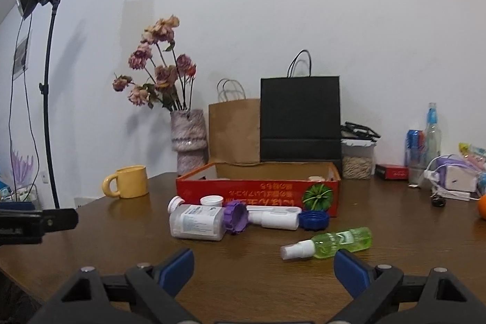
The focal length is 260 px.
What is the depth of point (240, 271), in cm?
31.1
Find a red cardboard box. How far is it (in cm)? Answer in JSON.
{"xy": [257, 191], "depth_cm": 49.0}
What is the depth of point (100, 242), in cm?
38.5
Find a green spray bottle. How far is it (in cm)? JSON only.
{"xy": [328, 242], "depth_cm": 32.7}
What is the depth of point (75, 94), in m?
1.076
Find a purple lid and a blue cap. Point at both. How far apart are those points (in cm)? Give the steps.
Purple lid: pixel (235, 217), depth ≈ 41.4 cm
Blue cap: pixel (313, 220), depth ≈ 41.9 cm
Gap across the image ≈ 12.9 cm
Depth gap = 41.9 - 41.4 = 0.5 cm
Distance = sqrt(gap across the image^2 + depth gap^2) = sqrt(12.9^2 + 0.5^2) = 12.9 cm
